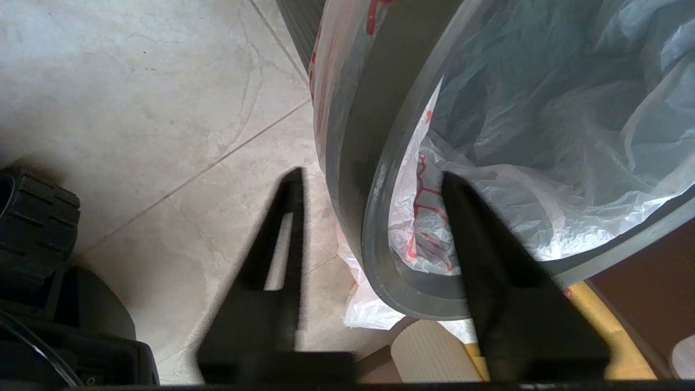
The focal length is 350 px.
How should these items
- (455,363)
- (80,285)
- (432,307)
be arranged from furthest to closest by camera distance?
(455,363) > (80,285) > (432,307)

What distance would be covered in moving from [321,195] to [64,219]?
0.954ft

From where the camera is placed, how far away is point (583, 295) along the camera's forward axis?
0.595 m

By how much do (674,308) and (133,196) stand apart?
0.809m

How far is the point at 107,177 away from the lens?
368mm

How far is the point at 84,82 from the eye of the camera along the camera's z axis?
0.987ft

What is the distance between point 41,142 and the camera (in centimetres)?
32.2

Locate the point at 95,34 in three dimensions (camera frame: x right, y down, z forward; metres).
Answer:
(-0.204, -0.130, 0.280)

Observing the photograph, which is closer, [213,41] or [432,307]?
[432,307]

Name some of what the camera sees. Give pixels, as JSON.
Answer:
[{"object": "new bag", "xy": [543, 108]}]

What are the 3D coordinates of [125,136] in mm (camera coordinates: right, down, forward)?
(-220, -59, 345)

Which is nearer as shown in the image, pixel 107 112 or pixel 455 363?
pixel 107 112

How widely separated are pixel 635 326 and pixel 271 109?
0.657m

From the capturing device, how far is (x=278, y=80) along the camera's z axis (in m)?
0.358

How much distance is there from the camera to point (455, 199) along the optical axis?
0.398ft

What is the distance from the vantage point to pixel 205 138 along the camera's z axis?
37.5 cm

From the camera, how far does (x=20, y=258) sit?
27.2 centimetres

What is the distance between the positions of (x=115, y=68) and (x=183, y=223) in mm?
207
